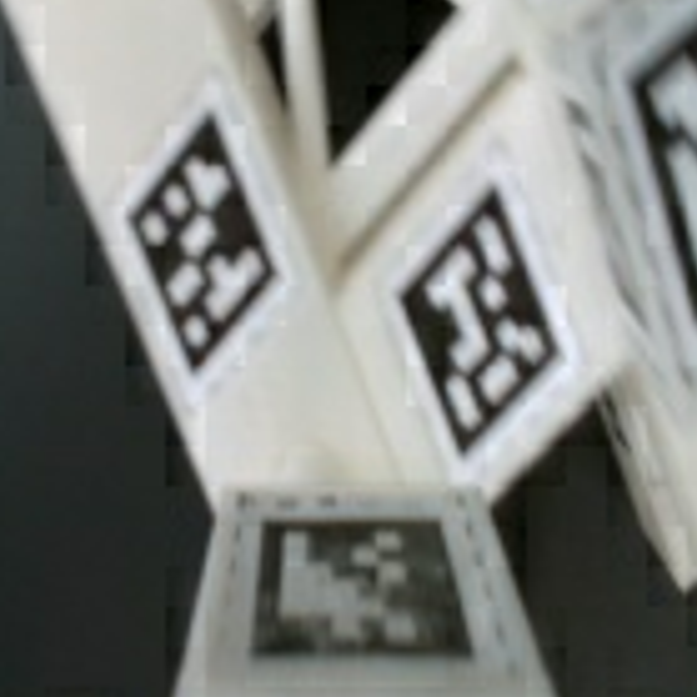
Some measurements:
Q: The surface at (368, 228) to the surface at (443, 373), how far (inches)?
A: approximately 0.8 in
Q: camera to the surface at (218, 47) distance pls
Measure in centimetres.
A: approximately 13.9 cm
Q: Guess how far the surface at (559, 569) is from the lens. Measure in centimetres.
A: approximately 24.6 cm
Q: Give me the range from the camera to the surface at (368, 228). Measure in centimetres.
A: approximately 15.0 cm
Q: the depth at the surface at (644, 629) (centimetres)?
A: approximately 24.5 cm
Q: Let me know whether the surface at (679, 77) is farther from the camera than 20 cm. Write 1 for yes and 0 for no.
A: 0
